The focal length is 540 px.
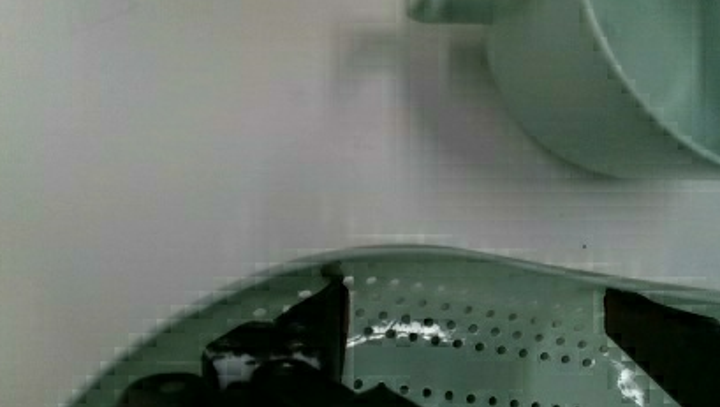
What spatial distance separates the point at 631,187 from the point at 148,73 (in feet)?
0.636

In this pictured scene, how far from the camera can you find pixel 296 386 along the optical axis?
98mm

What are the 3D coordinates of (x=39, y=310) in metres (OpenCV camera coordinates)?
(-0.113, 0.038, 0.195)

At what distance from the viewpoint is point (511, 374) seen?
199mm

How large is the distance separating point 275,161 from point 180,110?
0.039m

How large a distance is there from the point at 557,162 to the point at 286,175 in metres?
0.109

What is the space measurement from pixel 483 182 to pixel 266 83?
0.092m

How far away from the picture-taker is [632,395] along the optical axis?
0.199m

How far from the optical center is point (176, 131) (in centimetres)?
20.0

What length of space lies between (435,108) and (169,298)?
122 mm

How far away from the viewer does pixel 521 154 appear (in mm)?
218

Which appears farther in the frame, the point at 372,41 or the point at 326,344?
the point at 372,41

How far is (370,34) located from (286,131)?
0.162 ft

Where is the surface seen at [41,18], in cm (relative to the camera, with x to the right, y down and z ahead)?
(-11.6, -6.7, 19.9)

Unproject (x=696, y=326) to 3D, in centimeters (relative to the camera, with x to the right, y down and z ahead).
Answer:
(7.9, 2.9, 12.7)

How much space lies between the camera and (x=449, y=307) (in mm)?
202

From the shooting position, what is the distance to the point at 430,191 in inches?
8.27

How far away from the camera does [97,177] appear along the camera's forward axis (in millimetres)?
198

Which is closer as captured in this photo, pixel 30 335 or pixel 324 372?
pixel 324 372

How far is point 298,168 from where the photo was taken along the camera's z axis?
203 millimetres

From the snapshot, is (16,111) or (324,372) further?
(16,111)
